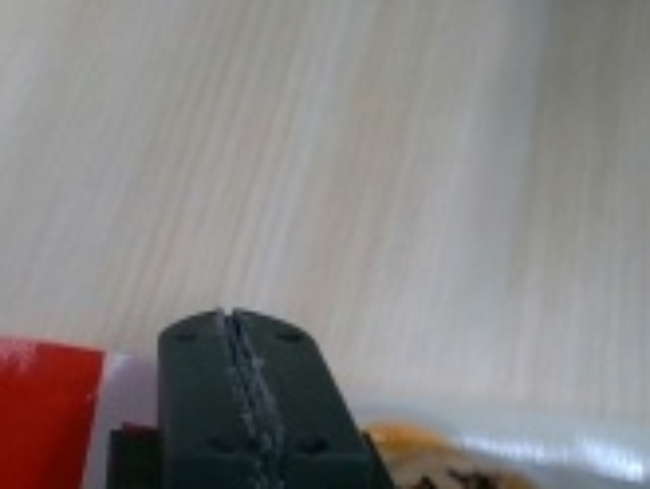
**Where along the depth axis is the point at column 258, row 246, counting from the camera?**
Around 12.9cm.

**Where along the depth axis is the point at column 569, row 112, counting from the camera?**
Around 15.3cm.

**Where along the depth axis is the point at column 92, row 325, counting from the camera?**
Around 11.7cm.

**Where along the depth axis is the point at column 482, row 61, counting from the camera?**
Around 15.4cm.

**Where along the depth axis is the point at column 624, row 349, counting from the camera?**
Around 13.6cm.

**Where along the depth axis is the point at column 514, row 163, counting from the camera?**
Around 14.6cm.

